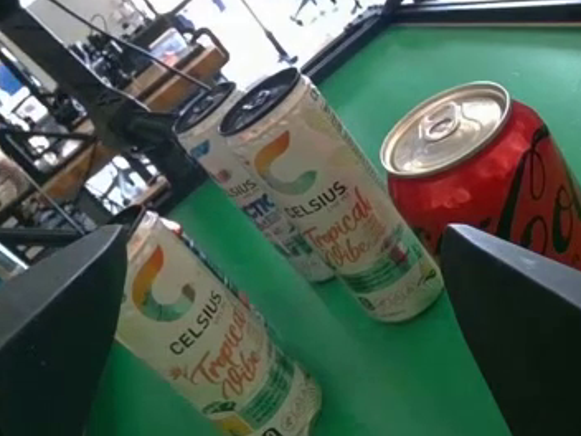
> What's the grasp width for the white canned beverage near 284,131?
5.1 cm
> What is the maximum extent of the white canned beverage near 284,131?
16.7 cm
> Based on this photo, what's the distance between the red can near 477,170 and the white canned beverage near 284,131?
10.3 cm
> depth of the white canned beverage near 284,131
27.0 cm
